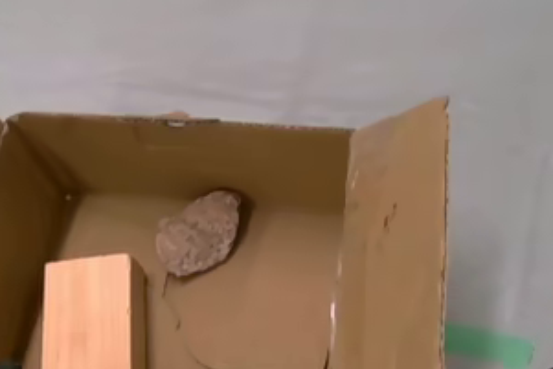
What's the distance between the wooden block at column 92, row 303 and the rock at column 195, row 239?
Approx. 3.2 inches.
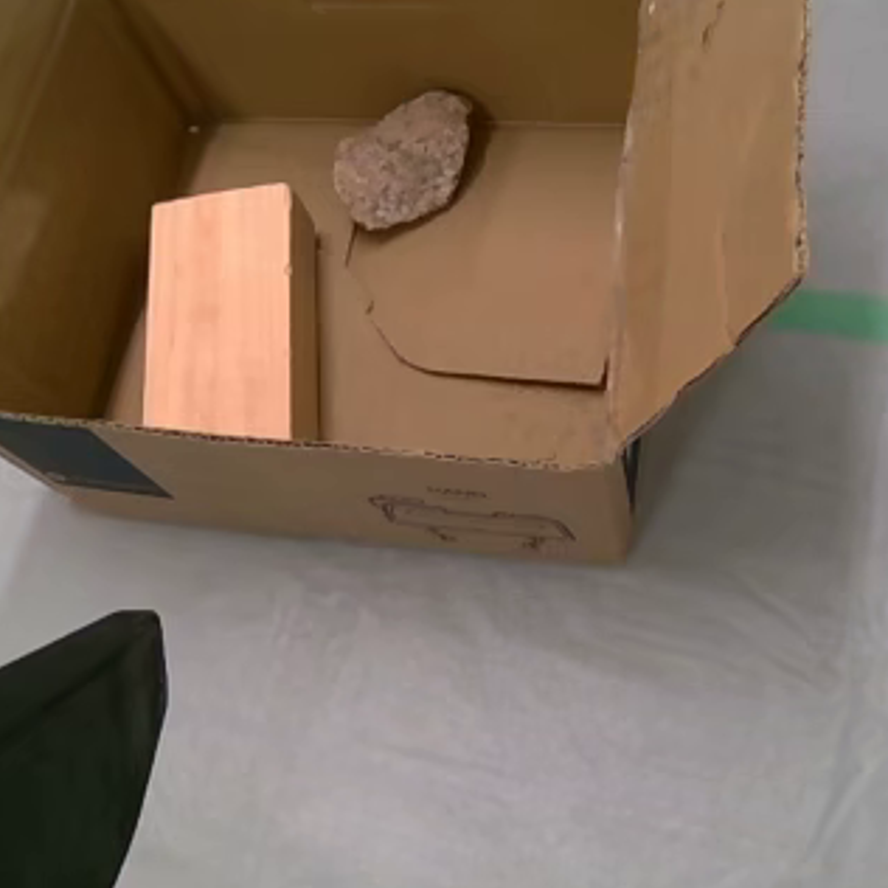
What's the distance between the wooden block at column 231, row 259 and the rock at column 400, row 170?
Approx. 3.1 inches.
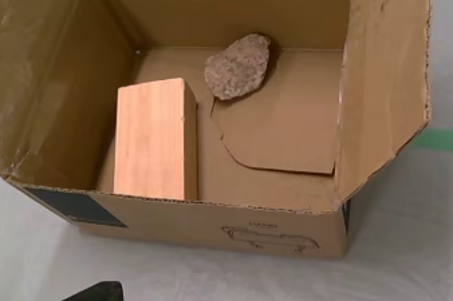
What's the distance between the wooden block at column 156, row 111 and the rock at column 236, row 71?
Approx. 3.1 inches.
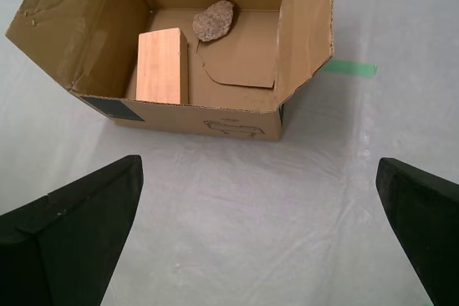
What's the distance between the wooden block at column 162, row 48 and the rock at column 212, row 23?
Approx. 3.1 inches.
